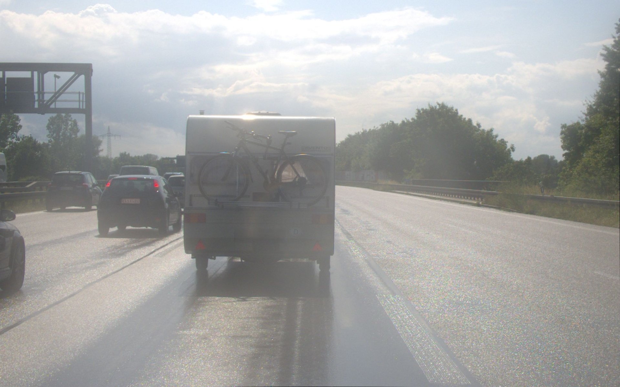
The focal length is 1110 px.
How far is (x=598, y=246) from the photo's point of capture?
957 inches

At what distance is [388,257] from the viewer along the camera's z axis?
2034 centimetres

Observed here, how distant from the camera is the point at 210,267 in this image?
1547 centimetres

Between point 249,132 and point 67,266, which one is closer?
point 249,132

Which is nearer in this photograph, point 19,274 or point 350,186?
point 19,274

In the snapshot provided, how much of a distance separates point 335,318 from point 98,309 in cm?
413

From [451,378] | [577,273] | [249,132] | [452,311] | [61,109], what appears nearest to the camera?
[451,378]

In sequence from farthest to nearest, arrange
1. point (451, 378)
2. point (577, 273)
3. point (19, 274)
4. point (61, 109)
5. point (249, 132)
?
point (61, 109) > point (577, 273) > point (249, 132) > point (19, 274) > point (451, 378)

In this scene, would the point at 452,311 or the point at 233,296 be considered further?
the point at 233,296

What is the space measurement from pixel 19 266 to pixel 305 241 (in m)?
3.95

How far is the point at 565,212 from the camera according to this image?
43231 mm

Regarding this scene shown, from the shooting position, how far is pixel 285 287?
624 inches

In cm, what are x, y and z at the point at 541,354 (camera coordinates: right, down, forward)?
(199, 140, 943)

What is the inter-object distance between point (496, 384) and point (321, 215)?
7.47 meters

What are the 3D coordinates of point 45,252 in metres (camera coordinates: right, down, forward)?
(-4.89, 1.17, 20.59)

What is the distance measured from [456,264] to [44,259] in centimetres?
704

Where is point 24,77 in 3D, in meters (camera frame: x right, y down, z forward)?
(-16.93, -6.67, 66.04)

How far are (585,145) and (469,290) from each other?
5346 centimetres

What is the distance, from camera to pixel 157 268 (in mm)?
17505

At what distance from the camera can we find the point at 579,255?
826 inches

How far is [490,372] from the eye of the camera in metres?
8.53

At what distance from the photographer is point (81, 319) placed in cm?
1136

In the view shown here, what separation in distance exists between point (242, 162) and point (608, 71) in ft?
116
